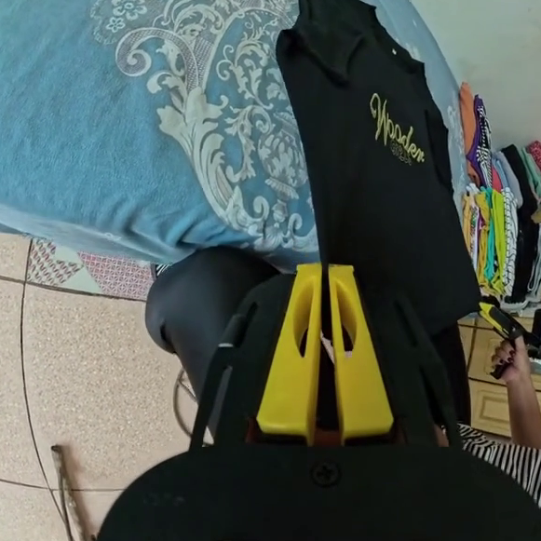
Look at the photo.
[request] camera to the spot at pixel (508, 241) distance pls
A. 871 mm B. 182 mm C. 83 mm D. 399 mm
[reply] A
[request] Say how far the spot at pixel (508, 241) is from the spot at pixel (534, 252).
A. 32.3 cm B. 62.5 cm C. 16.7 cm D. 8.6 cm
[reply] B
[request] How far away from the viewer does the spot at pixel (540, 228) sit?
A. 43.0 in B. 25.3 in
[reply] A
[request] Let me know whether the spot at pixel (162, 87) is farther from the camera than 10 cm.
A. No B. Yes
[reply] B
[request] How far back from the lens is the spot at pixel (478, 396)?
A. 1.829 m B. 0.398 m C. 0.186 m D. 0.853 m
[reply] A
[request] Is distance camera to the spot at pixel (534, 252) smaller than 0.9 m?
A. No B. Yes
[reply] A
